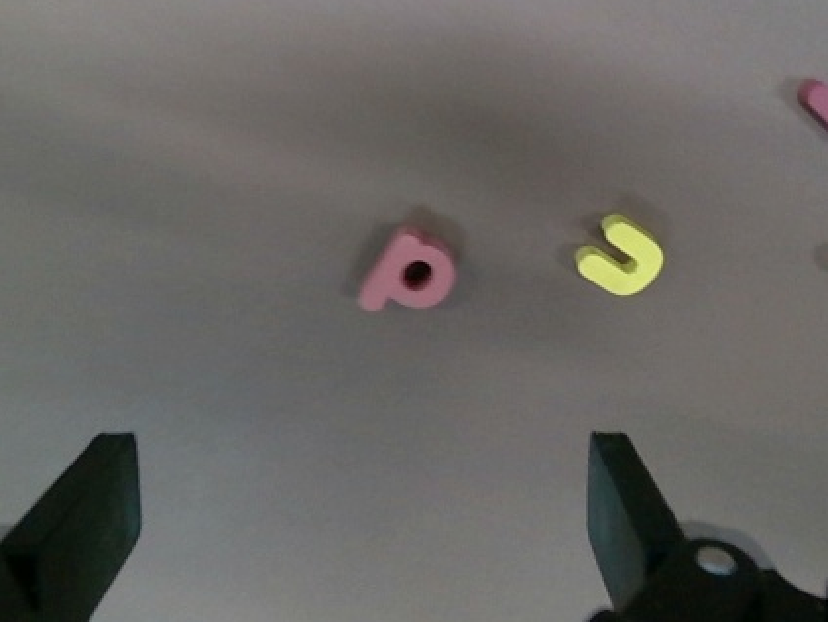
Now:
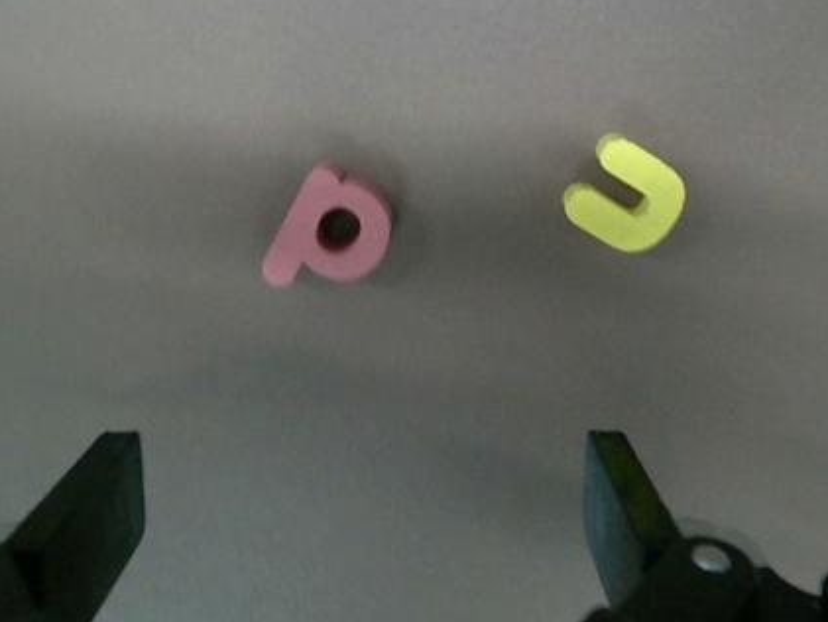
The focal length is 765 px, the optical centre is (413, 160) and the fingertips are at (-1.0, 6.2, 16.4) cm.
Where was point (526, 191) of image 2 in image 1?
[550, 251]
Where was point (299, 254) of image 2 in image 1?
[387, 291]
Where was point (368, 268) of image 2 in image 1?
[436, 301]
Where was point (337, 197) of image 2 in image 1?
[417, 253]
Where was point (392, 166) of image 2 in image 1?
[456, 229]
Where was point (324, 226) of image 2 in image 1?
[407, 272]
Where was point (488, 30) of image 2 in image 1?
[531, 140]
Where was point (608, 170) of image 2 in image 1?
[610, 241]
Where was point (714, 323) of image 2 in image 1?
[675, 345]
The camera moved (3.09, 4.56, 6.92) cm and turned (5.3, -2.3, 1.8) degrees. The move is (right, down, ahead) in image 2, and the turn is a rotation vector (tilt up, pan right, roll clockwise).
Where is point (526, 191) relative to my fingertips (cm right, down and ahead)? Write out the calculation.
Same point in image 1: (550, 251)
Lens distortion: small
Corrected for the turn = (550, 251) rotated by (-5.3, 2.3, -1.8) degrees = (588, 320)
Shift in y = 320 - 191 = 129 px
Pixels from centre = 320 - 160 = 160 px
Depth = (focal length * move down - pixels from centre * move ahead) / shift = (765 * 4.56 - 160 * 6.92) / 129 = (3488.4 - 1107.2) / 129 = 2381.2 / 129 = 18.5 cm
Right of the camera = (x - centre x) * depth / focal length = (526 - 413) * 18.5 / 765 = 2.7 cm
Down from the camera = (y - centre y) * depth / focal length = (191 - 160) * 18.5 / 765 = 0.7 cm
Offset = (right, down, depth) - fingertips = (2.7, 0.7, 18.5) - (-1.0, 6.2, 16.4) = (3.7, -5.5, 2.1) cm
Between the fingers? no
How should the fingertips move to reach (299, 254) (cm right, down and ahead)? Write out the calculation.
Same point in image 1: (387, 291)
Lens distortion: small
Corrected for the turn = (387, 291) rotated by (-5.3, 2.3, -1.8) degrees = (423, 365)
Shift in x = 423 - 299 = 124 px
Pixels from centre = 423 - 413 = 10 px
Depth = (focal length * move right - pixels from centre * move ahead) / shift = (765 * 3.09 - 10 * 6.92) / 124 = (2363.85 - 69.2) / 124 = 2294.65 / 124 = 18.5 cm
Right of the camera = (x - centre x) * depth / focal length = (299 - 413) * 18.5 / 765 = -2.8 cm
Down from the camera = (y - centre y) * depth / focal length = (254 - 160) * 18.5 / 765 = 2.3 cm
Offset = (right, down, depth) - fingertips = (-2.8, 2.3, 18.5) - (-1.0, 6.2, 16.4) = (-1.8, -3.9, 2.1) cm
Between the fingers? no
